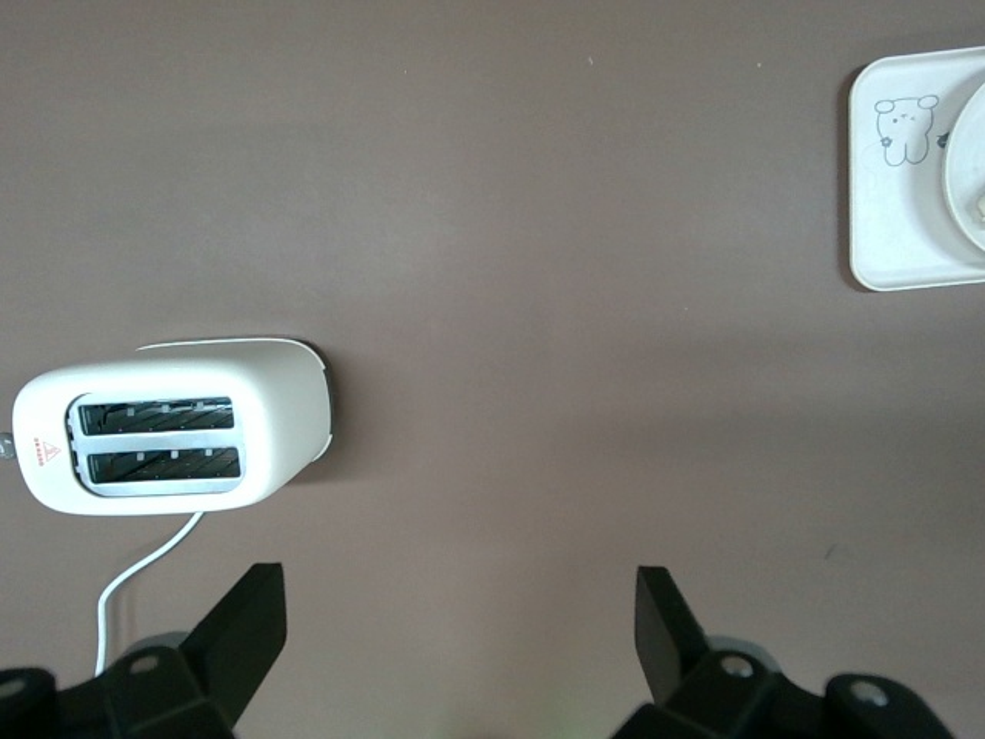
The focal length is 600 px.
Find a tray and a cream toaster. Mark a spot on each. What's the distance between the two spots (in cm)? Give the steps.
Tray: at (902, 202), depth ≈ 58.5 cm
Cream toaster: at (170, 424), depth ≈ 50.9 cm
Difference in the image plane ≈ 71.5 cm
Depth difference = 58.5 − 50.9 = 7.6 cm
Distance = √(difference in the image plane² + depth difference²) = √(71.5² + 7.6²) = 71.9 cm
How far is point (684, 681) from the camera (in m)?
0.107
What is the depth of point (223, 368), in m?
0.483
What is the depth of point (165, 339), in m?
0.631
